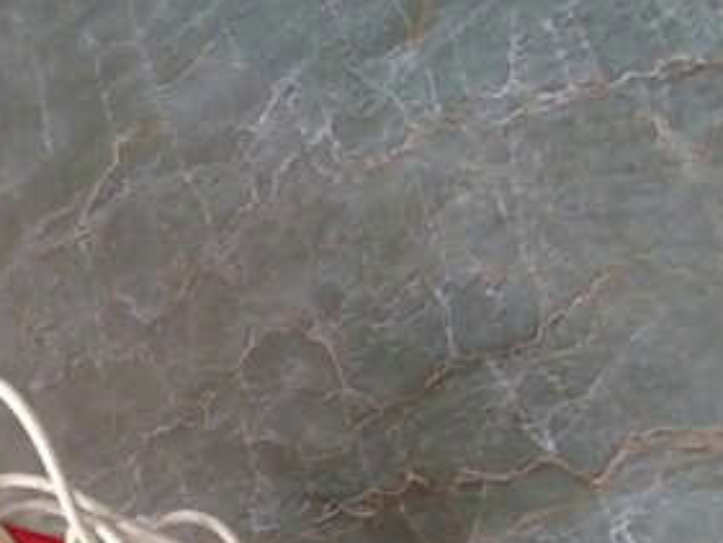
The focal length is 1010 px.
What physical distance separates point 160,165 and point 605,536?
0.12m

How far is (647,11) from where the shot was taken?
0.524 ft

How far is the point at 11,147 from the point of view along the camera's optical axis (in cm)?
24.8

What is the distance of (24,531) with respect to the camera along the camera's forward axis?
139 millimetres

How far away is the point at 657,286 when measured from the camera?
0.507 feet

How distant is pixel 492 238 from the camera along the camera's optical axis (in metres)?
0.17

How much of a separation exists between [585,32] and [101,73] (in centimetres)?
11.3

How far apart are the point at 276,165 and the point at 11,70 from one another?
0.09 meters

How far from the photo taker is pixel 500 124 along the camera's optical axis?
172mm

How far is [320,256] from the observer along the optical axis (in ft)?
0.62

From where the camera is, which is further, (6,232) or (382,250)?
(6,232)

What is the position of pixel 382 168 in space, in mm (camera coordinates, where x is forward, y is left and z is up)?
(184, -3, 18)

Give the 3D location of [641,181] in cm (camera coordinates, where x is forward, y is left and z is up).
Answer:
(15.7, -4.1, 1.3)

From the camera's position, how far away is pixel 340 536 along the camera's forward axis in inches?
7.17

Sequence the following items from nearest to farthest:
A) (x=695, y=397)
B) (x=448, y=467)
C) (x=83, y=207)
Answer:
(x=695, y=397), (x=448, y=467), (x=83, y=207)

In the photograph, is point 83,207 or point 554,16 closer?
point 554,16

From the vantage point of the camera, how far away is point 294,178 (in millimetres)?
195

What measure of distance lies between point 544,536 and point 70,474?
11.7cm

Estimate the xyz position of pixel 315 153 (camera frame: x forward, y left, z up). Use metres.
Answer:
(0.193, 0.009, 0.022)

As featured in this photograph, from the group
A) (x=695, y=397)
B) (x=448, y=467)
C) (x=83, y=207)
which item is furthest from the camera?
(x=83, y=207)

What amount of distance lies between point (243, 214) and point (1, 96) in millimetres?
90

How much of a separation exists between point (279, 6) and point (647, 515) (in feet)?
0.38

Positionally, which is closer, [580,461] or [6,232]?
[580,461]
